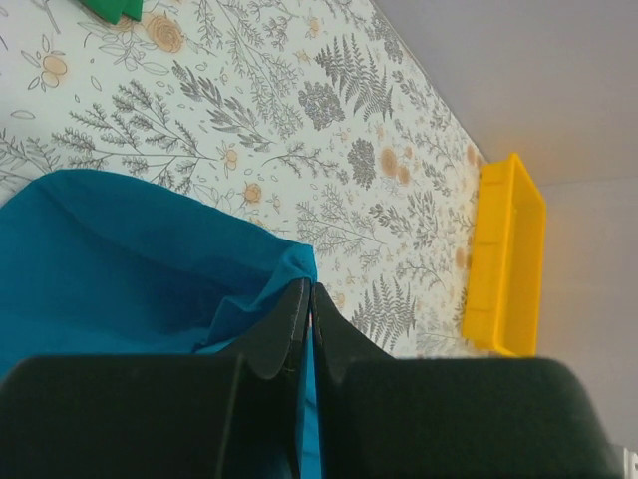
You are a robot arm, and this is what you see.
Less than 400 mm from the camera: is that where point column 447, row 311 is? no
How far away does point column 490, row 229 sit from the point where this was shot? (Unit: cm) 71.0 cm
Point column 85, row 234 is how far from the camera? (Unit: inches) 9.7 in
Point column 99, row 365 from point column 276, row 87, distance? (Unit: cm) 38.4 cm
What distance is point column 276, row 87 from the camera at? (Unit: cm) 38.0 cm
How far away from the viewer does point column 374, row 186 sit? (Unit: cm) 49.8 cm
